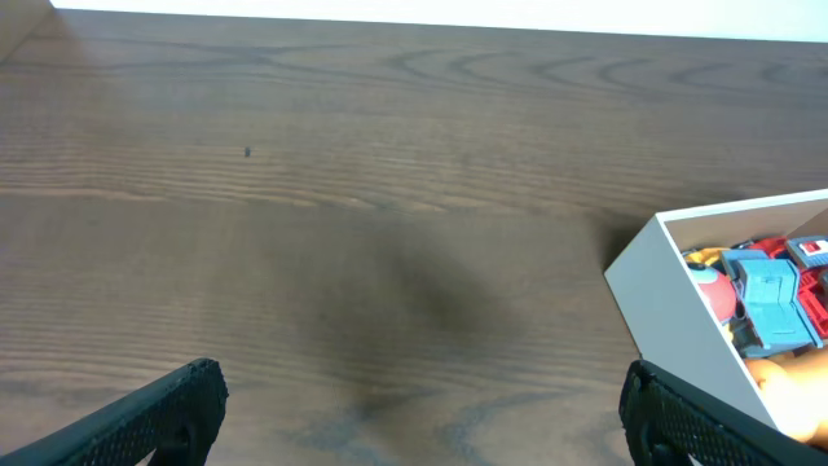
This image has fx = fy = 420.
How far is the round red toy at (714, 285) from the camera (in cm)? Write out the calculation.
Actual span ≈ 4.2 cm
Opposite edges: (704, 265), (730, 317)
Span in the image = √((730 - 704)² + (317 - 265)²) = 58 px
Depth = focal length × actual span / span in the image = 420 × 4.2 / 58 = 30.4 cm
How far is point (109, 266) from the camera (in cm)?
39.3
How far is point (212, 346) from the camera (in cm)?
35.4
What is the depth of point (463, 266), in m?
0.41
